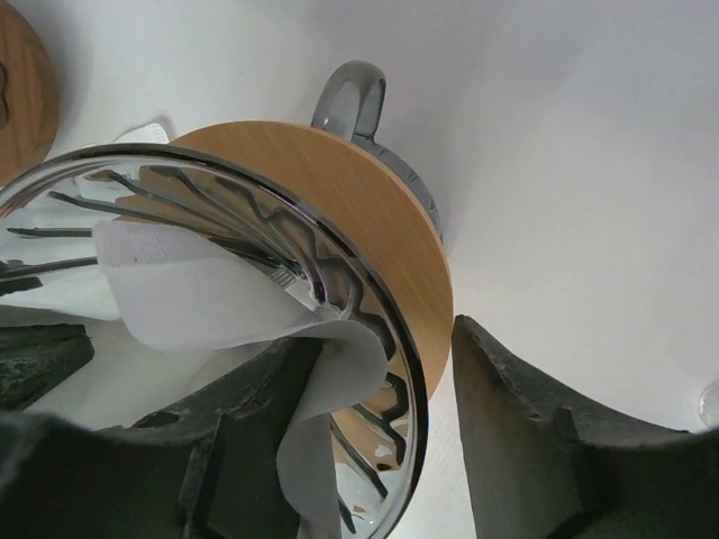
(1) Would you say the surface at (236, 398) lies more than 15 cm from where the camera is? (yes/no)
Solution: No.
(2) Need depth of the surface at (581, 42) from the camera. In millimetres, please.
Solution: 219
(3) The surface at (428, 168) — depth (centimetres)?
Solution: 24.4
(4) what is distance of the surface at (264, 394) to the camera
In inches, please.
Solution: 3.4
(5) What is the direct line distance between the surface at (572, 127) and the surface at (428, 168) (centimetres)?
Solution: 7.3
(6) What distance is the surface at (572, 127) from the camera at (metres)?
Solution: 0.229
